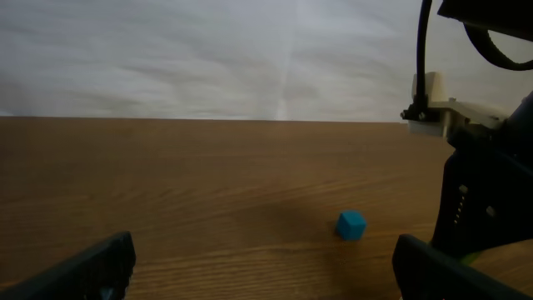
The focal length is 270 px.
[request] What is the remaining forward travel for the fingers to reach the blue cube located at (351, 224)?
[reply] around 0.206 m
[request] From the wrist camera, does the blue cube located at (351, 224) show up left or right of the gripper?
[reply] right
